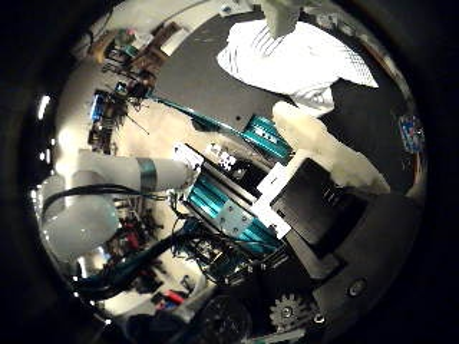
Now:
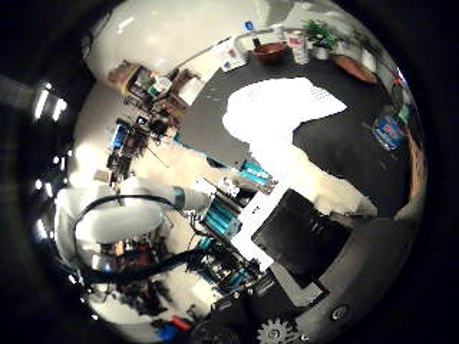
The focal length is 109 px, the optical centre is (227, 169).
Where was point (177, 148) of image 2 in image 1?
[158, 111]
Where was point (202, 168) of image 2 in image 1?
[187, 132]
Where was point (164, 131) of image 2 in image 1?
[144, 93]
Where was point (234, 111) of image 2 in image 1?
[238, 43]
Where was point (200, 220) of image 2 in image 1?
[183, 199]
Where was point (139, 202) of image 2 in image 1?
[76, 202]
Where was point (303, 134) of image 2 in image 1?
[339, 94]
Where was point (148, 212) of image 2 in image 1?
[91, 217]
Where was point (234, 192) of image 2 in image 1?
[228, 163]
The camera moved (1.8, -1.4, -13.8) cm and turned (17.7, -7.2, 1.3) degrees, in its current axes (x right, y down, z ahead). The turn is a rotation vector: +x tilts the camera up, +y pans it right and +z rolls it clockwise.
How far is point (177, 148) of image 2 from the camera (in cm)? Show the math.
Match in image 1: (158, 111)
Lens distortion: too large to triangulate
Depth by eye ≈ 201.7 cm
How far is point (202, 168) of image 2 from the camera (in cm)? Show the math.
Match in image 1: (187, 132)
Lens distortion: small
With the camera's turn undone = (187, 132) rotated by (-17.7, 7.2, -1.3) degrees = (203, 168)
Parallax in x = 203 - 202 = 1 px, too small to triangulate
Depth by eye ≈ 154.0 cm
